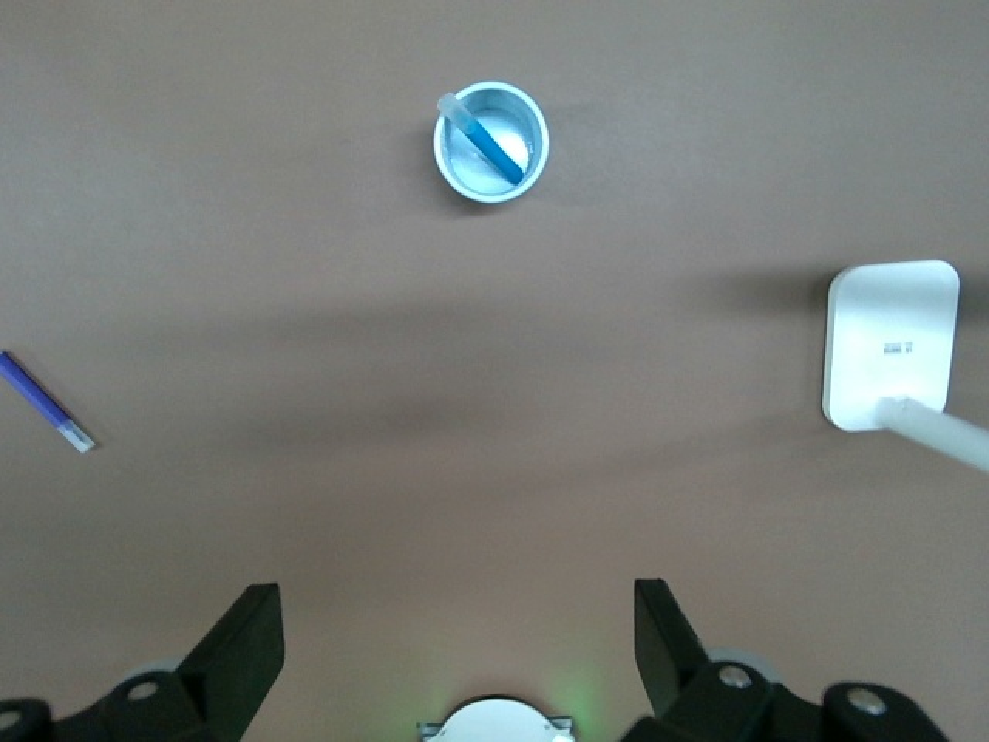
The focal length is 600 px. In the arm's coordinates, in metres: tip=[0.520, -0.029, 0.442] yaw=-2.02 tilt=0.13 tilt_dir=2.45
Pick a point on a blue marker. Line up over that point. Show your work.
Blue marker: at (495, 149)
Where the gripper would land: (496, 326)
Gap right in the picture ≈ 0.001 m
Gap up in the picture ≈ 0.161 m
Picture right, in the arm's axes = (cos(yaw), sin(yaw)) = (cos(-2.02), sin(-2.02)) = (-0.434, -0.901)
Picture up, in the arm's axes = (-sin(yaw), cos(yaw)) = (0.901, -0.434)
Move = gap right · picture right + gap up · picture up = 0.001 · (-0.434, -0.901) + 0.161 · (0.901, -0.434) = (0.145, -0.071) m
Goal = tip + move = (0.520, -0.029) + (0.145, -0.071) = (0.665, -0.100) m
Distance to move = √(0.145² + (-0.071)²) = 0.161 m
Lined up to begin with (within 0.02 m)? 0.161 ≥ 0.02, so no
